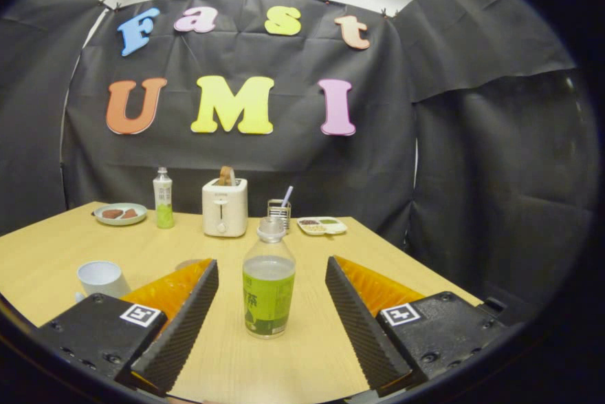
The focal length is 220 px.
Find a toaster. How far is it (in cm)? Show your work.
Pixel: (223, 198)
Edge pixels: (202, 207), (247, 207)
Size in pixels = 247 − 202 = 45 px
Real size ≈ 13.1 cm
Distance from the camera = focal length × real size / size in pixels = 220 × 13.1 / 45 = 64.0 cm
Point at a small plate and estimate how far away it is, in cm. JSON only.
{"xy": [318, 226], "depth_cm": 69.0}
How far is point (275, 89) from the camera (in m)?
0.92
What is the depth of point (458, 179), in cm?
65.5
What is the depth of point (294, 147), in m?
0.92
